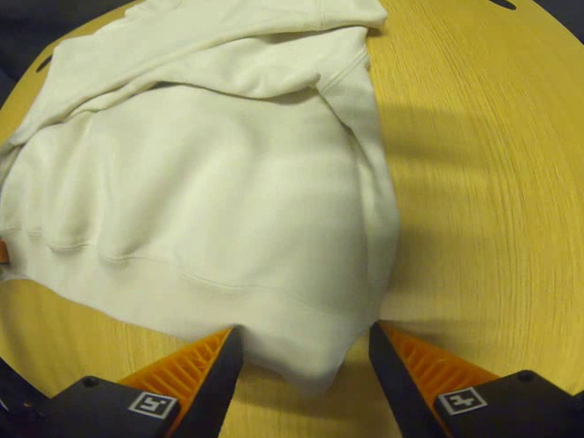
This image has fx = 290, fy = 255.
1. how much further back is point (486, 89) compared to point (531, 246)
Estimated 34 millimetres.
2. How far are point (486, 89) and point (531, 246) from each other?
Somewhere around 144 millimetres.
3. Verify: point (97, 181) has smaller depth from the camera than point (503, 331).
nope
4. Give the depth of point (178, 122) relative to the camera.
Estimated at 170 millimetres.
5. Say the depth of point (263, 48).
188 millimetres from the camera.
